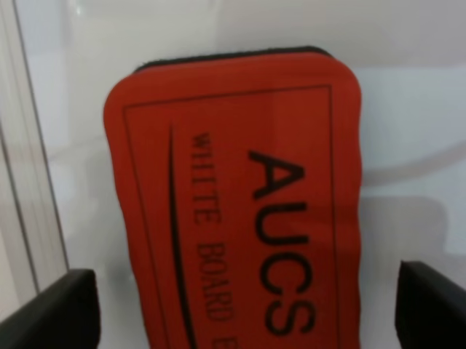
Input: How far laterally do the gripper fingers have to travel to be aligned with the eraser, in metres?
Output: left 0.003 meters
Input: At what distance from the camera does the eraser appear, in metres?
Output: 0.106 meters
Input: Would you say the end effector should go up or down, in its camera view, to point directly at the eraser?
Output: up
